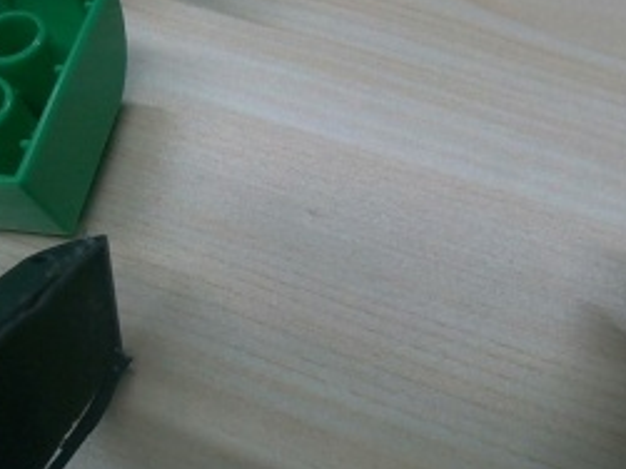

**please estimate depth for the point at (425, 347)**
9.7cm

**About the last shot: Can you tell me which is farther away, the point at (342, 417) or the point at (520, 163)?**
the point at (520, 163)

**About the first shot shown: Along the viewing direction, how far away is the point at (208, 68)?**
12.8cm

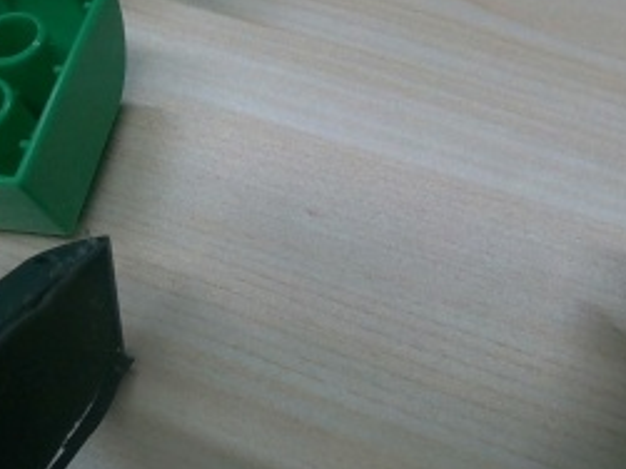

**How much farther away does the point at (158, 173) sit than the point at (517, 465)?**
2.7cm

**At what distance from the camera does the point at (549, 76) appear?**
12.4cm

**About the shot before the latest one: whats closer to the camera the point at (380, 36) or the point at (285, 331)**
the point at (285, 331)

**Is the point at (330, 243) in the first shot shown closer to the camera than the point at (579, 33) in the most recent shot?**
yes

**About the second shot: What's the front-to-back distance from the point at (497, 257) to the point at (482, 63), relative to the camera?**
2.1cm

